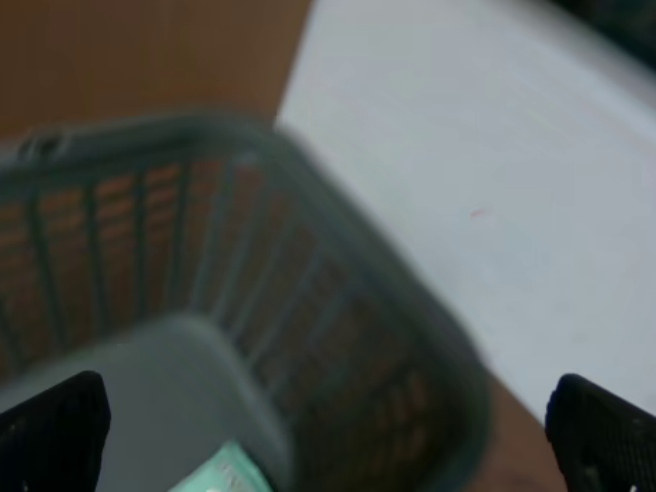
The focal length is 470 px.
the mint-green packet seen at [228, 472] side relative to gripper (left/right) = Left
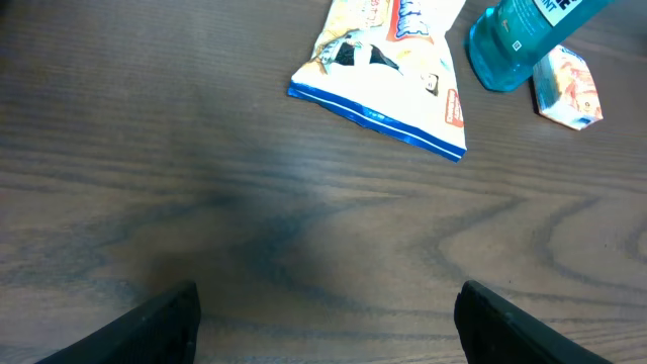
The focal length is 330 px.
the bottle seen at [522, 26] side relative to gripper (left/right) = Right
